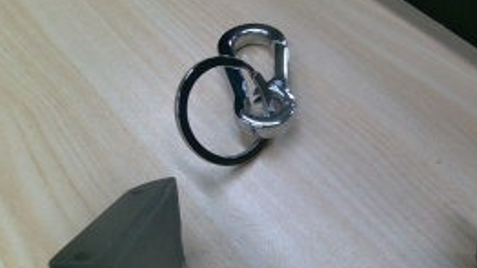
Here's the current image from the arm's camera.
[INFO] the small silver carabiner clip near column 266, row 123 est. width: 2.9 cm
